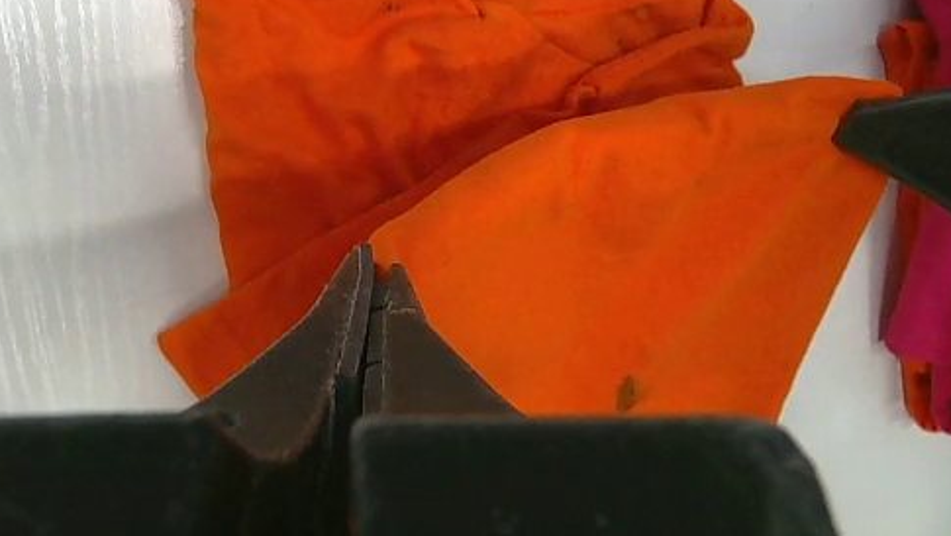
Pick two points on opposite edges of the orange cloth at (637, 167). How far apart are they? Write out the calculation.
Physical size ~ 21.1 cm
Endpoints: (209, 137), (880, 185)
Apparent size = sqrt((880 - 209)**2 + (185 - 137)**2) = 673 px
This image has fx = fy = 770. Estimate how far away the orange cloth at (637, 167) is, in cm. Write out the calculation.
Distance from the camera = focal length * physical size / apparent size = 770 * 21.1 / 673 = 24.1 cm
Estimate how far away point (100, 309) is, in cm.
21.5
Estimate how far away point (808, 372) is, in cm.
37.8
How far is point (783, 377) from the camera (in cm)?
26.5
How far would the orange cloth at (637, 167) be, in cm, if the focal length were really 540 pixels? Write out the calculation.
Distance from the camera = focal length * physical size / apparent size = 540 * 21.1 / 673 = 16.9 cm
